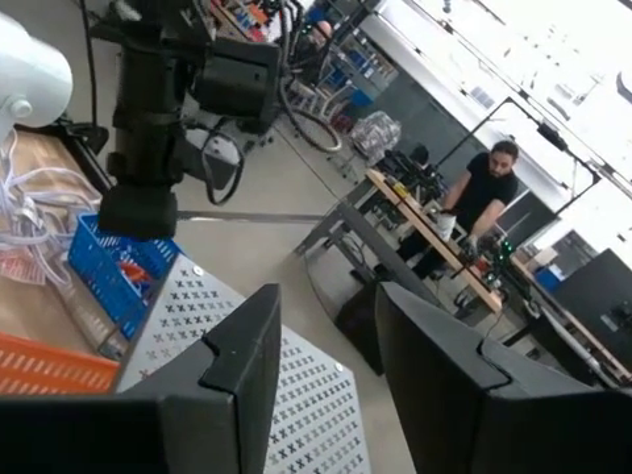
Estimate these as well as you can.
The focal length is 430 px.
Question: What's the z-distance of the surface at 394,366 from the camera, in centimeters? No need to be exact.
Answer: About 10 centimeters.

